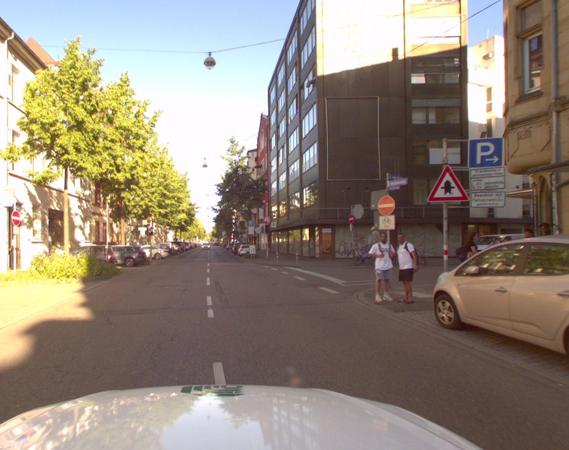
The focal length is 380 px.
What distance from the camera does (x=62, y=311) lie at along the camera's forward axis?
7.66 metres

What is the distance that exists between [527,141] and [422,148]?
2518 centimetres

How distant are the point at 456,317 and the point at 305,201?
92.4ft

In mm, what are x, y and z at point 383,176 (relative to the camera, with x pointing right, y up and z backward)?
(7099, 3607, -31502)

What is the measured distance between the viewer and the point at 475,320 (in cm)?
678

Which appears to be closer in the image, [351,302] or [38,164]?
[351,302]

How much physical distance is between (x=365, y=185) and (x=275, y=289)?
2053 cm

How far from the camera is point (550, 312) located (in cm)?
536

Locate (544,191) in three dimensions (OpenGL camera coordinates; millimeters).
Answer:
(7391, 934, -13129)

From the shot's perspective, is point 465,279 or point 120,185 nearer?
point 465,279

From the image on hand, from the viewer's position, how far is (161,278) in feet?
51.5

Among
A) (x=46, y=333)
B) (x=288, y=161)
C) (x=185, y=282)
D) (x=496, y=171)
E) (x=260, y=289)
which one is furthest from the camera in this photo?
(x=288, y=161)

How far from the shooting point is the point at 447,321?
738 centimetres

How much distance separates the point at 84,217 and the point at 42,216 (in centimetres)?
845

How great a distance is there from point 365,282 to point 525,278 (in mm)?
9229

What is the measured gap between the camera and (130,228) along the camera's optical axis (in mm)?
49583

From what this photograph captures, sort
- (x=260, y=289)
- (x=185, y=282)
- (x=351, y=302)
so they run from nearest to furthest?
1. (x=351, y=302)
2. (x=260, y=289)
3. (x=185, y=282)

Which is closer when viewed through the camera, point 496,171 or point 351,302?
point 496,171

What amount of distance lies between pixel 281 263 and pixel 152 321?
783 inches

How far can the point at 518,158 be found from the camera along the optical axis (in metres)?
12.0

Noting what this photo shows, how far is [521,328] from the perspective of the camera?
5858 mm

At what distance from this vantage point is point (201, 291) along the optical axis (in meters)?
11.3

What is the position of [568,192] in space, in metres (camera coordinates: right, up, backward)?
(6.42, 0.71, -10.51)
